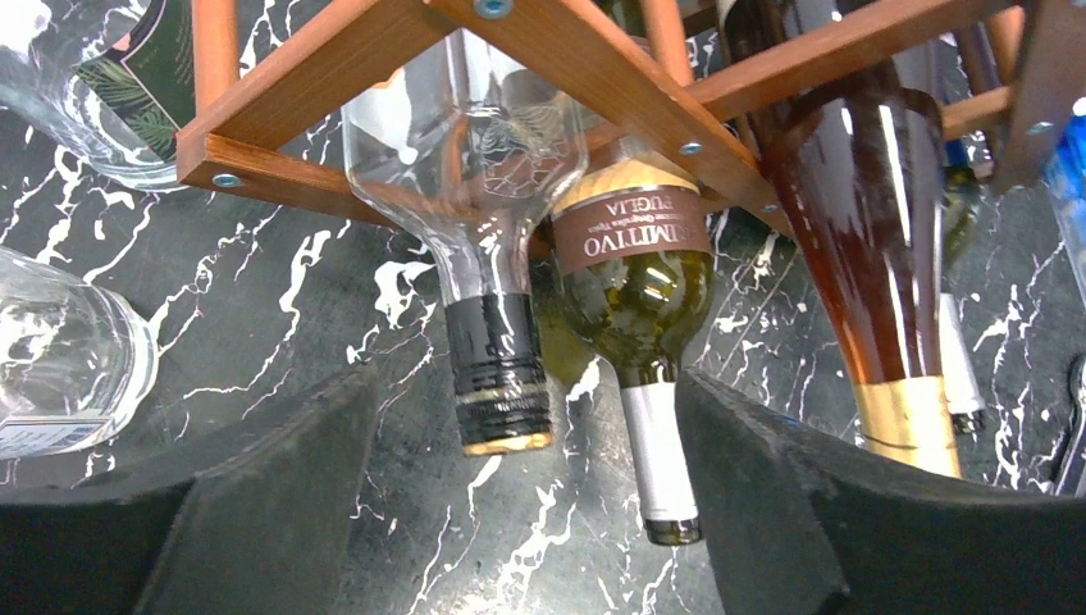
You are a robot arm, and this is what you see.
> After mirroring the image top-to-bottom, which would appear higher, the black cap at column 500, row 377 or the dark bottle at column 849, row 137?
the black cap
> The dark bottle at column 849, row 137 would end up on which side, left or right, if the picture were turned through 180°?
left
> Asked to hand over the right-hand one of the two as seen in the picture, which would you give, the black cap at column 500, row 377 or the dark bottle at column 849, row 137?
the dark bottle
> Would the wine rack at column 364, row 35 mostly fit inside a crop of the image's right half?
no
